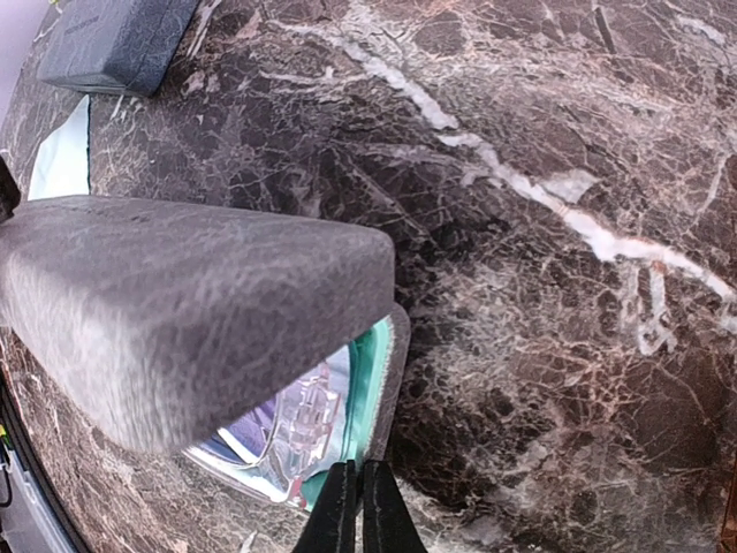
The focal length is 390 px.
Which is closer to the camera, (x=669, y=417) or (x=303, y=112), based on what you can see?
(x=669, y=417)

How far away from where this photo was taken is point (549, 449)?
0.284 feet

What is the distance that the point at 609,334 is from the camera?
0.082 meters

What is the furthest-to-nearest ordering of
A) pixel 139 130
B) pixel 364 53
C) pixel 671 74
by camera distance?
1. pixel 139 130
2. pixel 364 53
3. pixel 671 74

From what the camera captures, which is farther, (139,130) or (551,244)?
(139,130)

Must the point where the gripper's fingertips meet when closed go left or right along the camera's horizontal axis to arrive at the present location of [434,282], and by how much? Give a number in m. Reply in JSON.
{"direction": "right", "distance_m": 0.020}

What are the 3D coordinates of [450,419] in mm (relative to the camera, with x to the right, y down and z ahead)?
(25, 38, 99)

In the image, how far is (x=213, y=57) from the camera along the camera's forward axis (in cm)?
14.8

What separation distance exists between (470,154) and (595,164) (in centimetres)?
3.3

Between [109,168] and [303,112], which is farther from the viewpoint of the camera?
[109,168]

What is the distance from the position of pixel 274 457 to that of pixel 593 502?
3.67 inches

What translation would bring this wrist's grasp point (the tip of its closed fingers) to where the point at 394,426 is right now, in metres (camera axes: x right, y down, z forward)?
(0.010, -0.010, 0.012)

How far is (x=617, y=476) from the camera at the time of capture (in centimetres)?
7.7

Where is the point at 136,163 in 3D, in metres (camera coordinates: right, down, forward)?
(-0.110, -0.057, 0.170)

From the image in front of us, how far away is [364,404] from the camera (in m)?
0.092

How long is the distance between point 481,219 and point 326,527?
8.0 cm

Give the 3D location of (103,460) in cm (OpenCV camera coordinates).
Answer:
(-15.2, 10.9, 18.5)

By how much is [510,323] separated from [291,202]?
7.6 cm

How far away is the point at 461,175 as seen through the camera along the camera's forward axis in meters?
0.100

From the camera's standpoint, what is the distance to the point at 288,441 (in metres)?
0.110

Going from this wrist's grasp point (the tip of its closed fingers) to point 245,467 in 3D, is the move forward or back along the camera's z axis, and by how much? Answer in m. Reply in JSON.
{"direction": "forward", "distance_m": 0.022}

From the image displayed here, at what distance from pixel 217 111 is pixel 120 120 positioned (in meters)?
0.088

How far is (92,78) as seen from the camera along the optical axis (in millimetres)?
154

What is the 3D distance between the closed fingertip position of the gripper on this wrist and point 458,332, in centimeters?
4.6

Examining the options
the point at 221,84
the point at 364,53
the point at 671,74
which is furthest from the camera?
the point at 221,84

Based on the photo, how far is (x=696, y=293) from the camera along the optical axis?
0.234ft

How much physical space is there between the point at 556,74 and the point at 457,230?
0.172 ft
